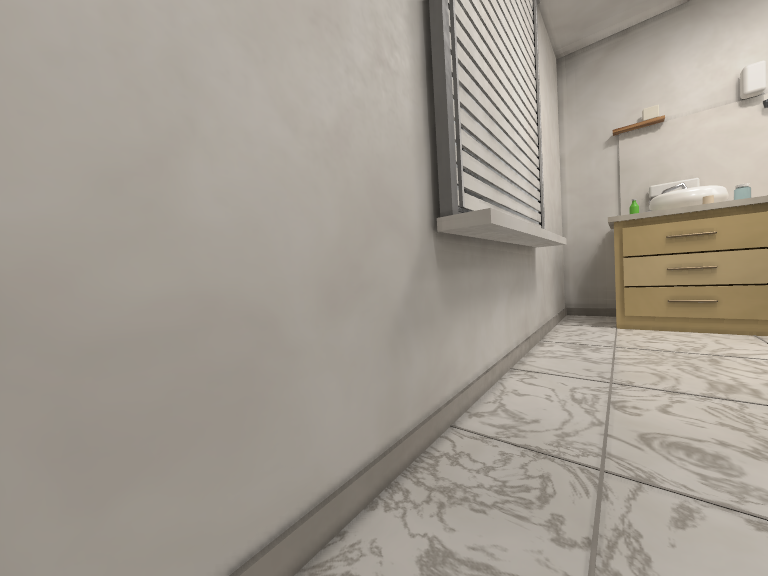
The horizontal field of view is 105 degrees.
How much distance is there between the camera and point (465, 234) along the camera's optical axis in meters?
1.25

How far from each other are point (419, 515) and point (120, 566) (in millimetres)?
594

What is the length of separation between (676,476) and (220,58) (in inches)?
58.52

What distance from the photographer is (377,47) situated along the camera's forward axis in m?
0.89

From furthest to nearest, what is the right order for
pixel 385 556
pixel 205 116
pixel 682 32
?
pixel 682 32, pixel 385 556, pixel 205 116

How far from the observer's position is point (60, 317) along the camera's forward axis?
380 mm

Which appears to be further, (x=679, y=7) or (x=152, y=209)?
(x=679, y=7)

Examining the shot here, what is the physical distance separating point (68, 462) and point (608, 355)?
8.003 feet

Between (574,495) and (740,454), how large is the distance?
59.6cm

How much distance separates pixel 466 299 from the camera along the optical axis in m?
1.36

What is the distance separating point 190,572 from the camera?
1.595ft

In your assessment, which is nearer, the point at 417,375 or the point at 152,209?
the point at 152,209

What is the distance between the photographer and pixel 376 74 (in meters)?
0.89

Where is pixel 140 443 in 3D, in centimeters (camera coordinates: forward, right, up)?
(44.0, -36.1, -23.0)

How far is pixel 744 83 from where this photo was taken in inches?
99.47

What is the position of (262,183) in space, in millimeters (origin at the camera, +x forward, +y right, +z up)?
(598, -245, 210)

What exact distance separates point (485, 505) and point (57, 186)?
1.04 meters

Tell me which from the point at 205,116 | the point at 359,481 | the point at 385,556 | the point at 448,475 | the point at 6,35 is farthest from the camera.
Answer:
the point at 448,475

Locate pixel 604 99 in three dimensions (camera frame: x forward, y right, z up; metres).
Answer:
(3.214, 2.387, 2.041)

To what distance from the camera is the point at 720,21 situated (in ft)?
8.75

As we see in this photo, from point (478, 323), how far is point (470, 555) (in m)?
0.96

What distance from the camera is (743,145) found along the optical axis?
261.7cm

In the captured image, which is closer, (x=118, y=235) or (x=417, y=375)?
(x=118, y=235)
